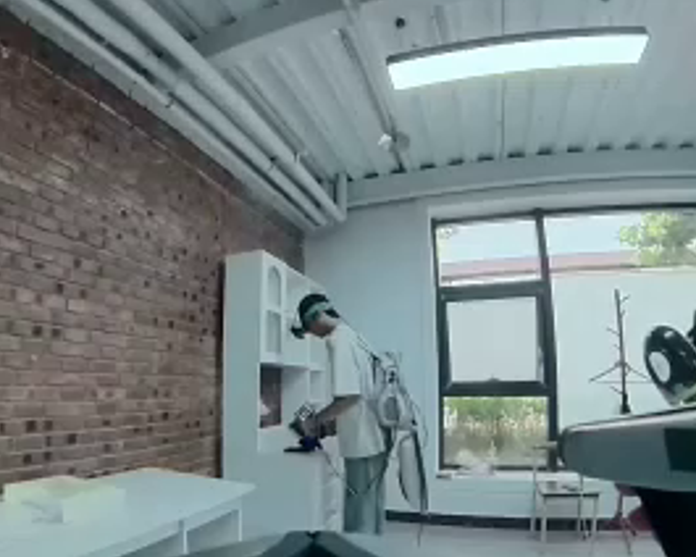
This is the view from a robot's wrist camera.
<question>Along the viewing direction, how far away is the desk at (53, 534)?
A. 2.3 ft
B. 3.4 ft
C. 1.6 ft
D. 1.1 ft</question>
<answer>A</answer>
<question>Next: the point at (382, 398) or the point at (269, 327), which is closer to the camera?
A. the point at (382, 398)
B. the point at (269, 327)</question>
<answer>A</answer>
<question>the depth at the point at (400, 300)?
A. 19.9 ft
B. 3.1 ft
C. 5.8 ft
D. 10.7 ft</question>
<answer>D</answer>
<question>Given 20 ft, is the point at (455, 203) nearer the camera than that?
A. Yes
B. No</question>
<answer>A</answer>
<question>Could you estimate how far the point at (665, 235) is from the camera?
A. 18.6 ft
B. 9.9 ft
C. 35.1 ft</question>
<answer>B</answer>
<question>The point at (132, 6) — depth?
A. 4.1 ft
B. 2.1 ft
C. 0.6 ft
D. 1.1 ft</question>
<answer>A</answer>
<question>What's the depth of the point at (32, 53) in this frame?
A. 4.1 ft
B. 1.9 ft</question>
<answer>A</answer>
